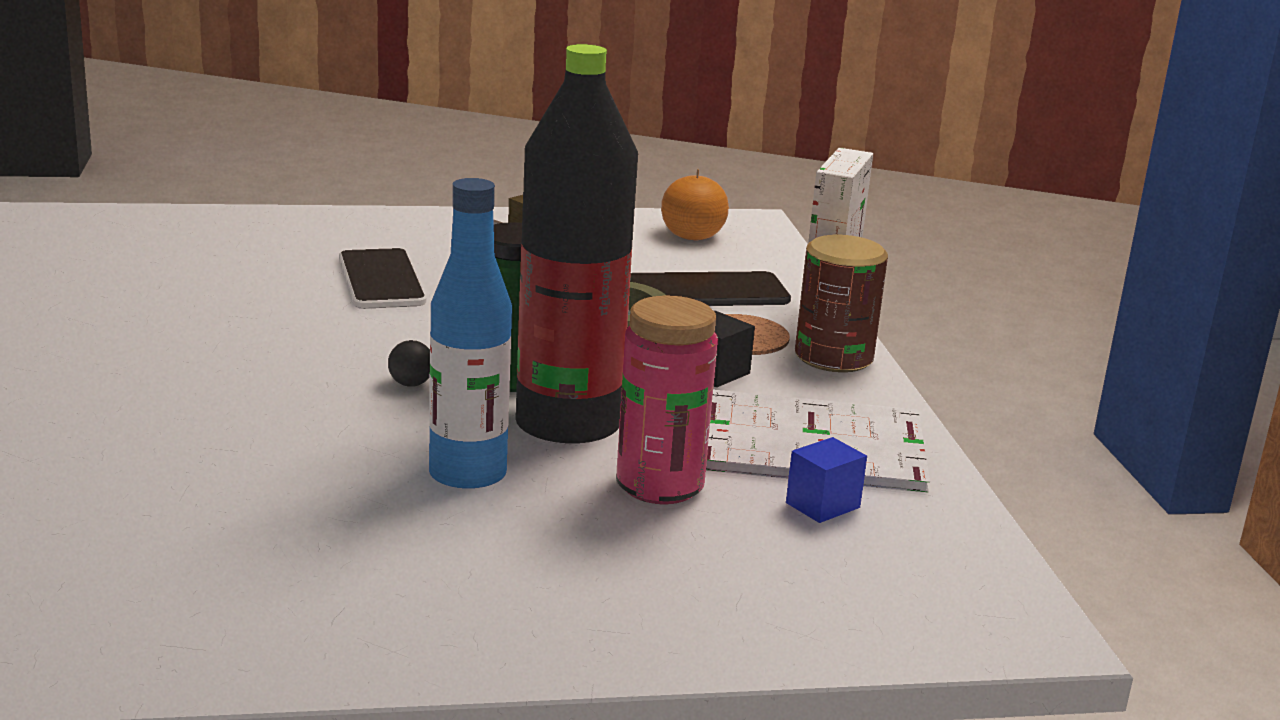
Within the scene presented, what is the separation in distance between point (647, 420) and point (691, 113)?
12.071 feet

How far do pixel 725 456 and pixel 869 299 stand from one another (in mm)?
250

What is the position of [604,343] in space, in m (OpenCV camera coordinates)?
(-0.028, -0.013, 1.225)

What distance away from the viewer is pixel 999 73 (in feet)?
14.518

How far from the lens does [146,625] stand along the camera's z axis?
3.225 feet

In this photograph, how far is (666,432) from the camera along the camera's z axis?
113.8 centimetres

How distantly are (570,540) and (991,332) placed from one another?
2.530 m

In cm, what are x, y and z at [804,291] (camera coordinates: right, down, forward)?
(15.0, -6.2, 140.8)

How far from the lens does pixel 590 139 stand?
1.160 metres

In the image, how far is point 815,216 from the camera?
1.446m

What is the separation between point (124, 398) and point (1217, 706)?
1.646 metres

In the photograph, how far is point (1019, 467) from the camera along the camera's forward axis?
9.463ft

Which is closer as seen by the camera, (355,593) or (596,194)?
(355,593)

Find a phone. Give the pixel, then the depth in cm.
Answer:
(719, 287), 157.1 cm

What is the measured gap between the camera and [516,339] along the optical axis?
130.7 centimetres

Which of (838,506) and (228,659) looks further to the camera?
(838,506)

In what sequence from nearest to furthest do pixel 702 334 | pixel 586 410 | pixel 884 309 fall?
1. pixel 702 334
2. pixel 586 410
3. pixel 884 309

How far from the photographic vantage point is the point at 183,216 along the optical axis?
1689mm
